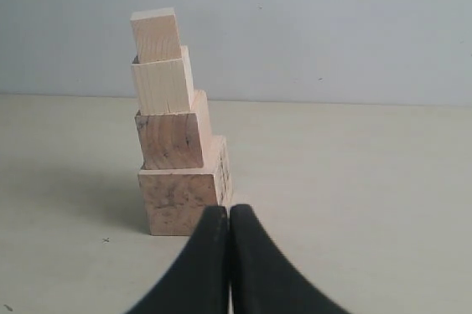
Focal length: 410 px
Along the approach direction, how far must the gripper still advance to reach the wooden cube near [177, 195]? 0.259 m
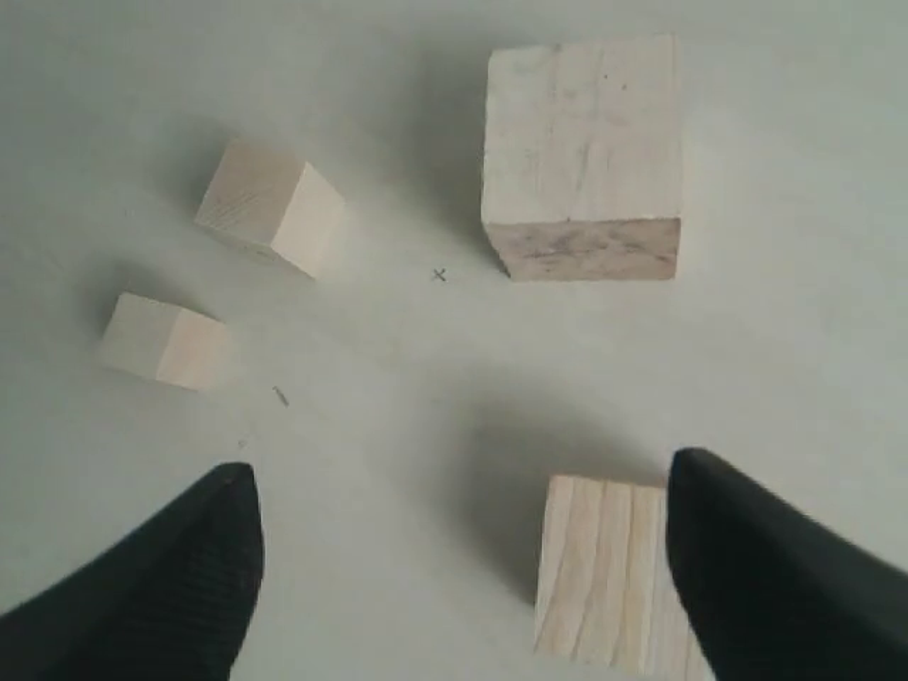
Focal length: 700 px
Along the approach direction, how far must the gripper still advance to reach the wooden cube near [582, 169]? 0.172 m
